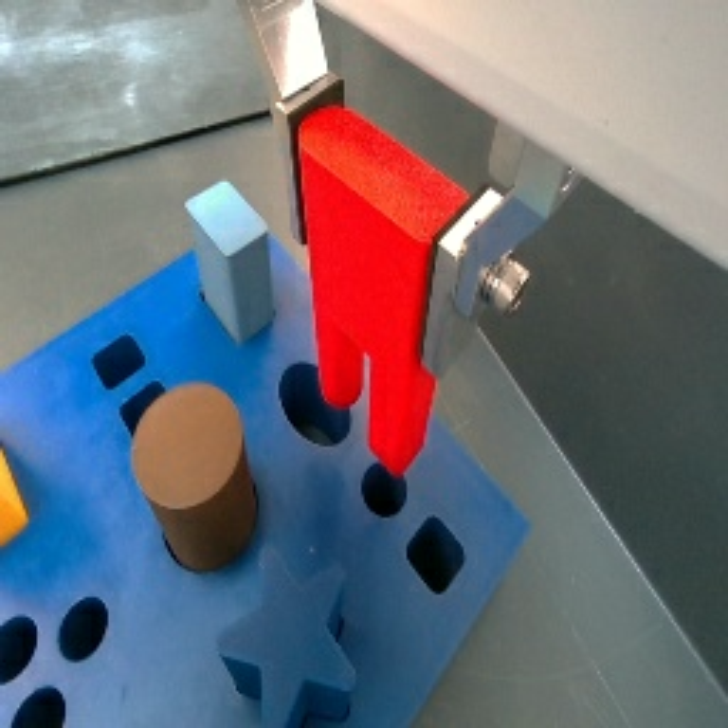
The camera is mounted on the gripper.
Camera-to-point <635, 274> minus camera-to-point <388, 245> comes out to one hundred twenty-four millimetres.
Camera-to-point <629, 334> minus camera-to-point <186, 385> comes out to seventy-three millimetres.
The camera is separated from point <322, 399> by two hundred sixty-two millimetres.
